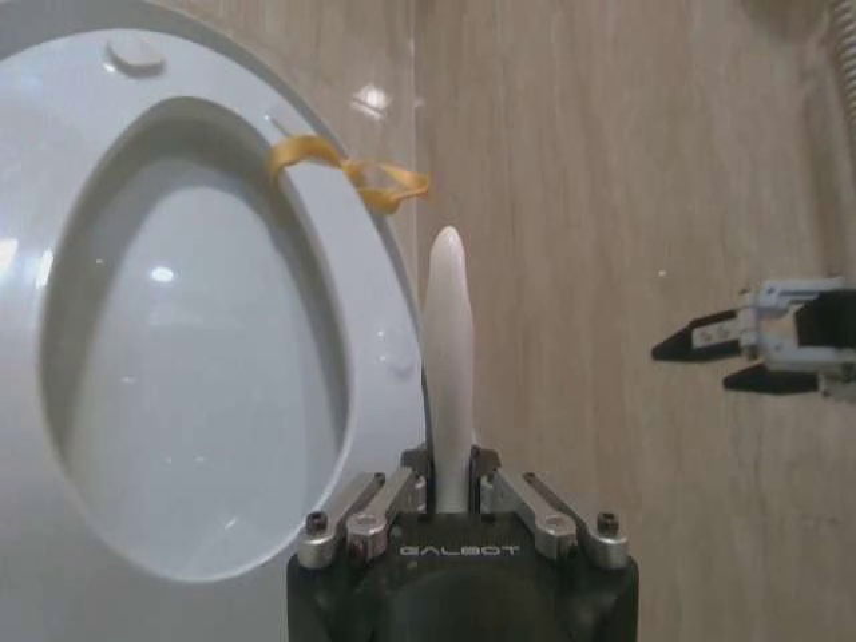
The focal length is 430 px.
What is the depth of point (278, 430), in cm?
38.5
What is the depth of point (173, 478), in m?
0.334
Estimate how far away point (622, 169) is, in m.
0.624
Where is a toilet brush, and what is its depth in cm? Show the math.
Pixel: (448, 333)
Opposite edges: (425, 370), (474, 369)
Size in the image = sqrt((474 - 425)^2 + (370 - 369)^2) = 49 px
True size ≈ 1.9 cm
Depth = focal length * true size / size in the image = 430 * 1.9 / 49 = 16.7 cm
